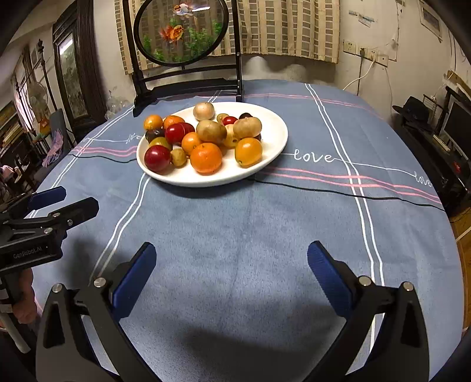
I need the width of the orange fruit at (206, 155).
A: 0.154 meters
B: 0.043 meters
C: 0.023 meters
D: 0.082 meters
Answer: B: 0.043 meters
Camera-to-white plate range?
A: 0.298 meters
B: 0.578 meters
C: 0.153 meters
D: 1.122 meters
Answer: A: 0.298 meters
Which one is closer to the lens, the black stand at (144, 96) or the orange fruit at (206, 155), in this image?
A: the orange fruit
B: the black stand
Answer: A: the orange fruit
